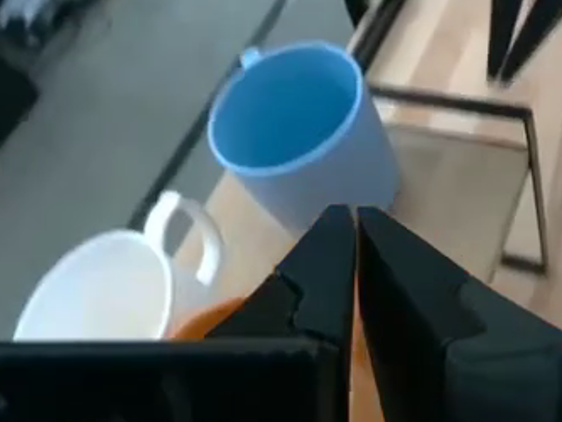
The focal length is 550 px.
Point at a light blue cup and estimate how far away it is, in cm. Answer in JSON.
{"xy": [296, 130], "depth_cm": 32.6}
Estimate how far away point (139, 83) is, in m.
2.442
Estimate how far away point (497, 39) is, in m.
0.242
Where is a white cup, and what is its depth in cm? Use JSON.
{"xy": [117, 291], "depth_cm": 24.9}
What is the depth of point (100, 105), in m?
2.457
